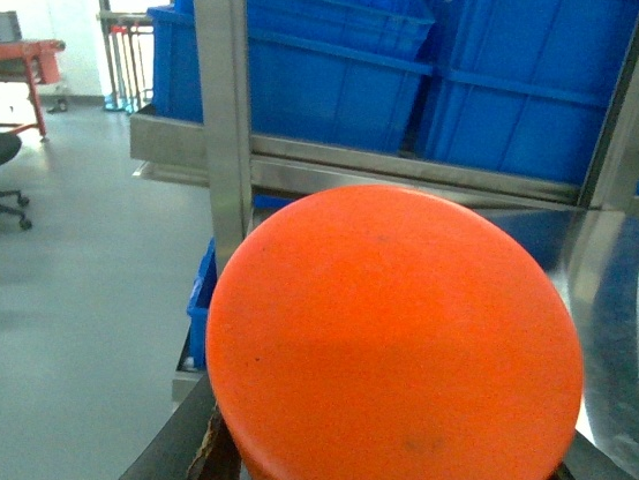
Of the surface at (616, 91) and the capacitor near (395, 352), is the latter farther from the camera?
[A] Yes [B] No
B
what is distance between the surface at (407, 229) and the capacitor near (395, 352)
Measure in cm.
1.7 cm
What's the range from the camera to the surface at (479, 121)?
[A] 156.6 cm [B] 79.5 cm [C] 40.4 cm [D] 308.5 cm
B
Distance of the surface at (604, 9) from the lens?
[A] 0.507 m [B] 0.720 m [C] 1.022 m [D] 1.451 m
B
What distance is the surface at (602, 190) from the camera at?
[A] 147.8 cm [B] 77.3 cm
B
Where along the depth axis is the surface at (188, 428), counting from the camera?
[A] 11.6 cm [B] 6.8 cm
B
